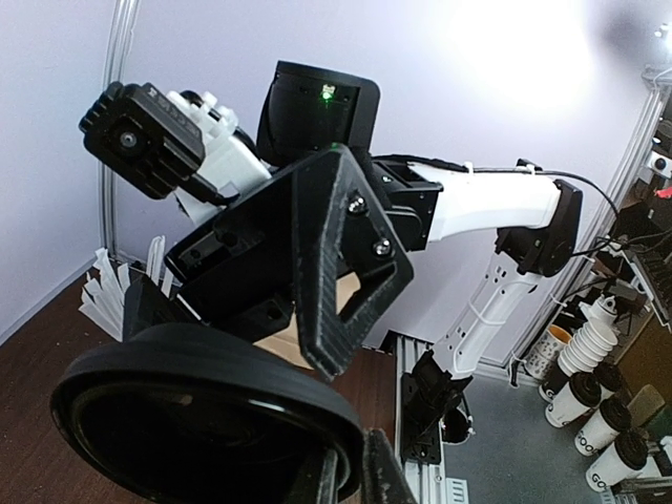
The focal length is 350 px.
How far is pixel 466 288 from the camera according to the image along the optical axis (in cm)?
71.7

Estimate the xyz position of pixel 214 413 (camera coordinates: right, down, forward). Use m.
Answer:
(-0.040, 0.046, 0.098)

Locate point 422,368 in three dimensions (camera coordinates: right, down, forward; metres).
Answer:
(0.120, 0.164, 0.526)

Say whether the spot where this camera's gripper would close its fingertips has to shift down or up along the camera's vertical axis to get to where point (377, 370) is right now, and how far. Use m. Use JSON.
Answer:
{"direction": "down", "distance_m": 0.157}

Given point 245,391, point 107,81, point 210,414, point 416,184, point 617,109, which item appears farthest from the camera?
point 107,81

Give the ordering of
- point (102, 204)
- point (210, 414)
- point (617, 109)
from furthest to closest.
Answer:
point (102, 204), point (617, 109), point (210, 414)

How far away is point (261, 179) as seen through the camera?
0.540ft

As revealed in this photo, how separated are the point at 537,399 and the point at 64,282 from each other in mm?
1078

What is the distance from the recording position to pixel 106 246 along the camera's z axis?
0.728 meters

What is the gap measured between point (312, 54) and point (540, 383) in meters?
0.863

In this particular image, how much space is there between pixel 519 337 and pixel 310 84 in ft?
2.437

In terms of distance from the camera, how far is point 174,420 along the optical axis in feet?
0.336

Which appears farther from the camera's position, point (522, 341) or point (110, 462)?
point (522, 341)

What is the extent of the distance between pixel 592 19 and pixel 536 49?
0.493ft

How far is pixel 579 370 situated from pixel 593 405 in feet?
0.291

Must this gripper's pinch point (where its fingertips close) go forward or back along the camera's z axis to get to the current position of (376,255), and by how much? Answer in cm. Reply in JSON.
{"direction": "forward", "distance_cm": 4.8}

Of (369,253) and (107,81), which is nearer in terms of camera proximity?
(369,253)

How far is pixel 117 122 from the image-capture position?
0.369ft

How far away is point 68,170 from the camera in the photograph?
1.771 feet

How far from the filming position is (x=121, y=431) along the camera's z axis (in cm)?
8.9

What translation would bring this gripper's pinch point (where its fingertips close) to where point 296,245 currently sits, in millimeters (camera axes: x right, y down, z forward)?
(-16, -58, 17)

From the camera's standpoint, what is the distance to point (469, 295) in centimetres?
72.3

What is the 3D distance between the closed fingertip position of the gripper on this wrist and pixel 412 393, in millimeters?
563

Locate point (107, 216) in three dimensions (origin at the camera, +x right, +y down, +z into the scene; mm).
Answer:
(-556, -107, 695)

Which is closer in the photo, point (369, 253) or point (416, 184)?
point (369, 253)

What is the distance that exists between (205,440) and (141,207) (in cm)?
74.8

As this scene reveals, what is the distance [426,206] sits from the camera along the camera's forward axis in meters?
0.265
